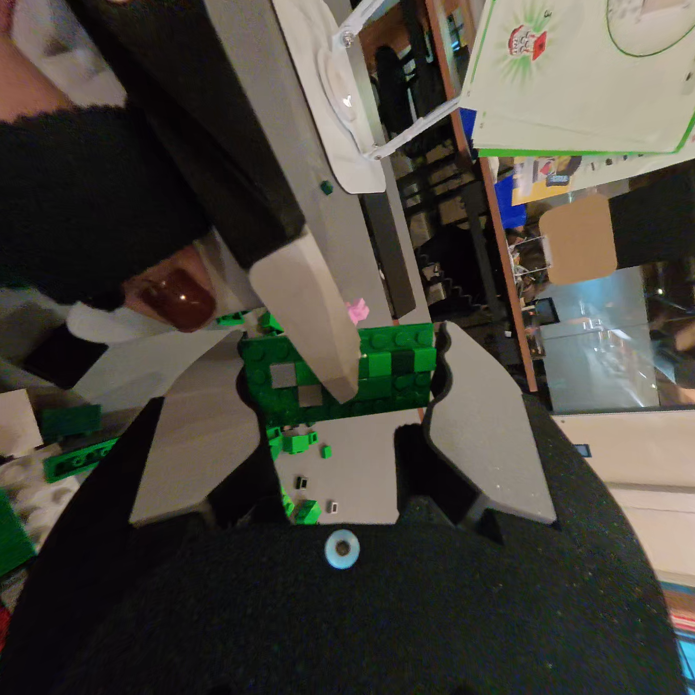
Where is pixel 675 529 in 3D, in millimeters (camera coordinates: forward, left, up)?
(3242, -3644, -2018)

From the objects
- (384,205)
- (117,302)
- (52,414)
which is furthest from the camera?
(384,205)

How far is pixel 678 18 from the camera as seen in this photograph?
0.216m

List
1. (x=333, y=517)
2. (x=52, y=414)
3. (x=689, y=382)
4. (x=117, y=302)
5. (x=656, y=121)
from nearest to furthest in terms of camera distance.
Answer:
(x=117, y=302)
(x=52, y=414)
(x=333, y=517)
(x=656, y=121)
(x=689, y=382)

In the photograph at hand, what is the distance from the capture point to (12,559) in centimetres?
8.7

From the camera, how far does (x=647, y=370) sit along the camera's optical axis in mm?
3011

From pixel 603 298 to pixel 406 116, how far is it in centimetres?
269.7

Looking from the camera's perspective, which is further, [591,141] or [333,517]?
[591,141]

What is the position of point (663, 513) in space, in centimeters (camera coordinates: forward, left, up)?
(324.5, -351.9, -184.3)

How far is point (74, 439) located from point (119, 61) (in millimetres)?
121

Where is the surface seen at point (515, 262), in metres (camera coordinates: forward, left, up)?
(1.518, -0.873, 0.442)

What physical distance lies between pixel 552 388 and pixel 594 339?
699 mm

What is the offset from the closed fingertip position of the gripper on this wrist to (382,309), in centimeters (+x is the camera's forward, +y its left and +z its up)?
(21.9, -4.4, 3.8)

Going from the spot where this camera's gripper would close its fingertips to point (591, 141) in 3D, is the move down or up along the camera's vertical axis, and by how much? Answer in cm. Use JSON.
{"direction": "up", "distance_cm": 16.7}

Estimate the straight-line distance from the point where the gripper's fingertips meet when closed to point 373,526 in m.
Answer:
0.100

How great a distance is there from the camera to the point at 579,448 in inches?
97.60

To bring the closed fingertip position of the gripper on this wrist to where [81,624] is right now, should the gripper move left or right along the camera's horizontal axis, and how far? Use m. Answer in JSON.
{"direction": "left", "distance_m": 0.039}

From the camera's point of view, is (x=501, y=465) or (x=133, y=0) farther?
(x=501, y=465)

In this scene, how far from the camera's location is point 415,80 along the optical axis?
6.462ft

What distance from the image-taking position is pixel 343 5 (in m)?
0.429

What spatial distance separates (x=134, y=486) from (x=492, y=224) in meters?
1.657

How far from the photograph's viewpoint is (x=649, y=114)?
0.791 ft

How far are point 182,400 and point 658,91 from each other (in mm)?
400

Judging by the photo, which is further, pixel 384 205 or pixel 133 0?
pixel 384 205

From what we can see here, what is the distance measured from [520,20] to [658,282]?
3862mm

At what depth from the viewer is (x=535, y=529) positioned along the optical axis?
56 millimetres

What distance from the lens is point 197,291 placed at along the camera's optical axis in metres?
0.064
